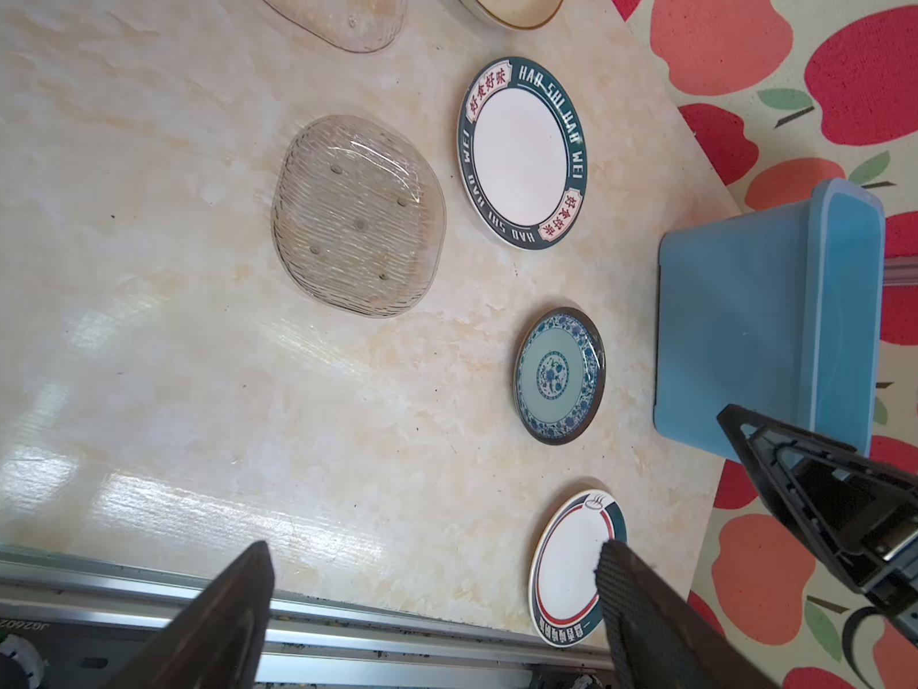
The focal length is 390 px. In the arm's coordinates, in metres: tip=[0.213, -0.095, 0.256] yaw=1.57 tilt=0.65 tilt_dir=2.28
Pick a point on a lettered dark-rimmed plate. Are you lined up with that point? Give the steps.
Lettered dark-rimmed plate: pixel (520, 132)
Spot straight below the gripper: (277, 390)
Error right in the image ≈ 0.249 m
Error up in the image ≈ 0.240 m
Image right, in the arm's axes = (cos(yaw), sin(yaw)) = (cos(1.57), sin(1.57)) = (0.001, 1.000)
Image up, in the arm's axes = (-sin(yaw), cos(yaw)) = (-1.000, 0.001)
Move = error right × image right + error up × image up = 0.249 × (0.001, 1.000) + 0.240 × (-1.000, 0.001) = (-0.240, 0.249) m
New position = tip + move = (0.213, -0.095) + (-0.240, 0.249) = (-0.027, 0.154) m
Length of the move = √((-0.240)² + 0.249²) = 0.346 m
Lined up (within 0.02 m)? 0.346 ≥ 0.02, so no
